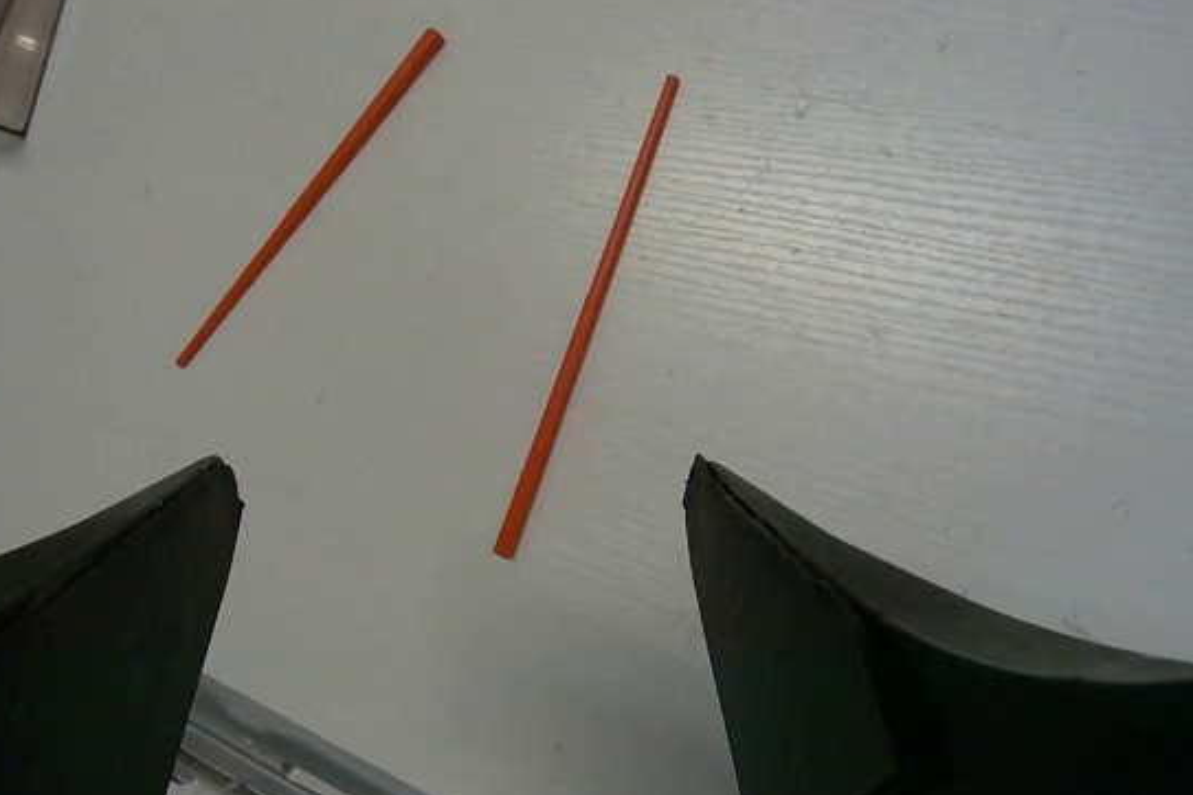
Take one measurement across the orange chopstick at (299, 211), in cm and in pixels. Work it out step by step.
Physical span ≈ 18.7 cm
Endpoints: (179, 366), (438, 33)
Span in pixels = √((438 - 179)² + (366 - 33)²) = 422 px
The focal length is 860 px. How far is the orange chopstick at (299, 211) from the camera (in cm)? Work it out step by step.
Distance from the camera = focal length · physical span / span in pixels = 860 · 18.7 / 422 = 38.1 cm
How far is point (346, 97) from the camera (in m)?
0.37
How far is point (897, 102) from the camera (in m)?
0.28
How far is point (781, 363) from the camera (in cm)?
29.2
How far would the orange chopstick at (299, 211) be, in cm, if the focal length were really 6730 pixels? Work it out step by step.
Distance from the camera = focal length · physical span / span in pixels = 6730 · 18.7 / 422 = 298.2 cm
